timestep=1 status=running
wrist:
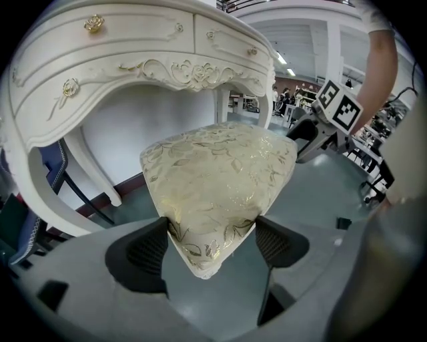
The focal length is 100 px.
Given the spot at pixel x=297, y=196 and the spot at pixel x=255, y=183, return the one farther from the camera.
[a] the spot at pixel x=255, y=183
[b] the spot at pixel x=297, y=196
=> b
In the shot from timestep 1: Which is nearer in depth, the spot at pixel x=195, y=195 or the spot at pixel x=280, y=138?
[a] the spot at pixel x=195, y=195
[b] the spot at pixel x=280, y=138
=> a
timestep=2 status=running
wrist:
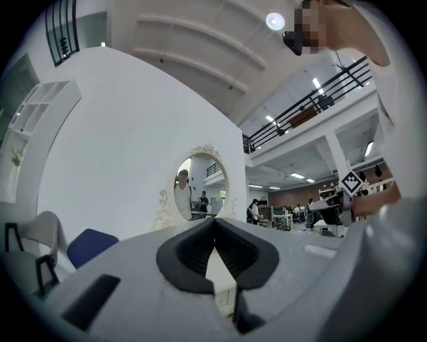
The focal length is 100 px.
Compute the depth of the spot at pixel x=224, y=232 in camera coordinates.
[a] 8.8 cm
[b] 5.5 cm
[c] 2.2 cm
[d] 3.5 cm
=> a
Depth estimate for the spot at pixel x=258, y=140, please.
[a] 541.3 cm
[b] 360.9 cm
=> b
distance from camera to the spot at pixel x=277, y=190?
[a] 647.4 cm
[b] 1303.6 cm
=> a
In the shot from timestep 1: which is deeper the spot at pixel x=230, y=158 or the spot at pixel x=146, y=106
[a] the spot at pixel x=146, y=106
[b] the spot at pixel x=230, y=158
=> a
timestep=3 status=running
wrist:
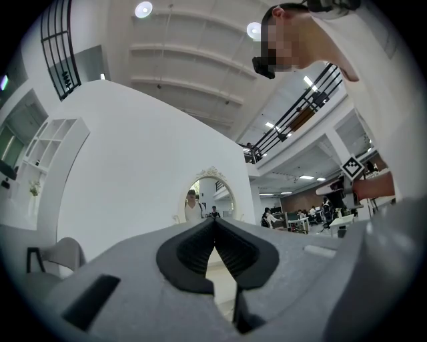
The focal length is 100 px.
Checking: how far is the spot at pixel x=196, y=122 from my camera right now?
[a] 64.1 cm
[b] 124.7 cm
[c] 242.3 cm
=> b
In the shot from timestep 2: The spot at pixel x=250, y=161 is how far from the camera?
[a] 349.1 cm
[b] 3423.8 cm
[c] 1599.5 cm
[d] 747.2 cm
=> a
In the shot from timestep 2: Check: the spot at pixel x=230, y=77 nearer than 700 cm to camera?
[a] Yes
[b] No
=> a
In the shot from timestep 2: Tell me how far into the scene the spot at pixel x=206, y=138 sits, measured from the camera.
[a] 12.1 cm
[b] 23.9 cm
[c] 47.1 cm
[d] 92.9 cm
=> d
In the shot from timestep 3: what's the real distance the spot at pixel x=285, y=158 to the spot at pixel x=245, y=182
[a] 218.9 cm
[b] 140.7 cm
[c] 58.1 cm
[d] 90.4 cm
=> a
